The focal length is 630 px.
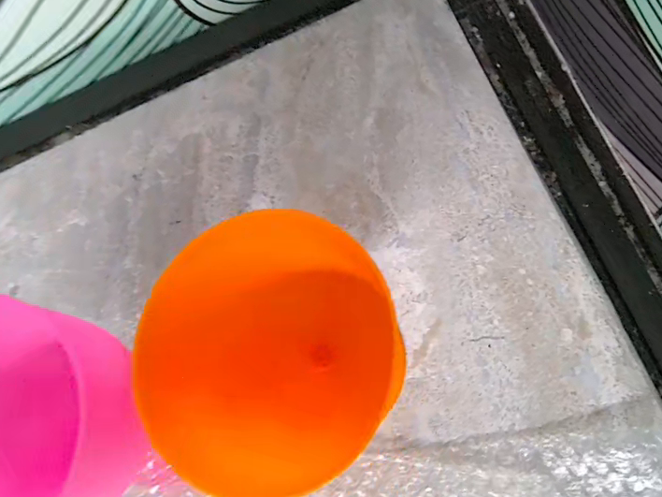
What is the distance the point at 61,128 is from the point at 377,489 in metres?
0.293

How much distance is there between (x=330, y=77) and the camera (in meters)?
0.400

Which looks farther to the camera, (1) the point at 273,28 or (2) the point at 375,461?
(1) the point at 273,28

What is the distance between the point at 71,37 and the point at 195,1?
0.080 m

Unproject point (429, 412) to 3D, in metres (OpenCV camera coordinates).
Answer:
(0.056, 0.083, 0.352)

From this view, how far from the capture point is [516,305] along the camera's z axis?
0.356m

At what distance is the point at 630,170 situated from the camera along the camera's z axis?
381 mm

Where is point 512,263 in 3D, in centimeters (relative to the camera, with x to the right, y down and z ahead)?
(10.7, 0.7, 36.0)

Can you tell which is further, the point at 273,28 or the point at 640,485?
the point at 273,28

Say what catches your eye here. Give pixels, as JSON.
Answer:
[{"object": "orange goblet", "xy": [266, 354]}]

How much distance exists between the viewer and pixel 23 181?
415mm

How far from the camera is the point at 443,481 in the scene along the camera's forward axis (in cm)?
34.3

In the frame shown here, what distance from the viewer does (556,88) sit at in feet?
1.329

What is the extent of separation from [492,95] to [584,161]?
0.075m

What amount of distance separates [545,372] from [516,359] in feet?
0.054

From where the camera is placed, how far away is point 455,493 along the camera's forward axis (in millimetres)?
341

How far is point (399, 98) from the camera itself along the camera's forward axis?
390 millimetres

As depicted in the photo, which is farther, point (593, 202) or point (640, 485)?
point (593, 202)
